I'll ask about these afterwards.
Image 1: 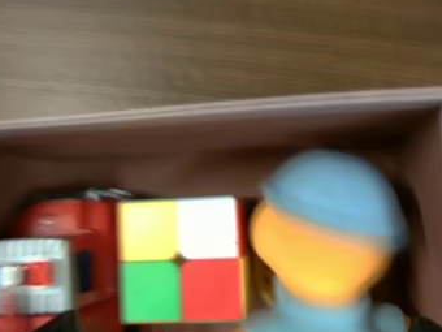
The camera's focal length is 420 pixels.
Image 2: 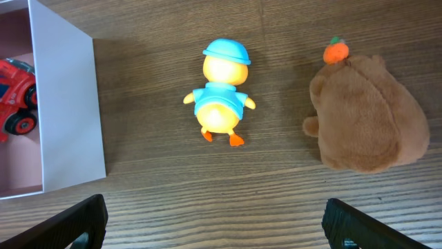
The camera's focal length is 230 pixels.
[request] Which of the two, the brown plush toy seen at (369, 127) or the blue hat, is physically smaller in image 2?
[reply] The blue hat
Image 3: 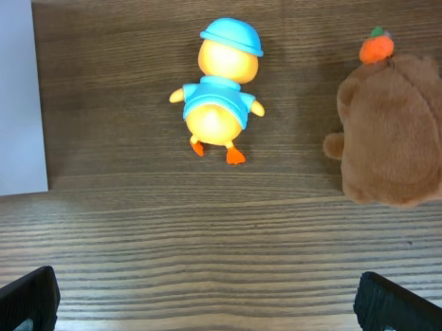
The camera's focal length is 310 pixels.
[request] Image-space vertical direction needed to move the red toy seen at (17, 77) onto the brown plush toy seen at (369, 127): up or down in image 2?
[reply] Down
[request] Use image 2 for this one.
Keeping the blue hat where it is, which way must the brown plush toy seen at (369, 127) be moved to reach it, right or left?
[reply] Left
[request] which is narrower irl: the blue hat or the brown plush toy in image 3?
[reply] The blue hat
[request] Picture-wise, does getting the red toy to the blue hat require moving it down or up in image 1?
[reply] Up
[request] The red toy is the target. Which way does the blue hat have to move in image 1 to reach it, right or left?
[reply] Left
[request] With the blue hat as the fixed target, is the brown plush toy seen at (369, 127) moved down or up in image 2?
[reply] Up
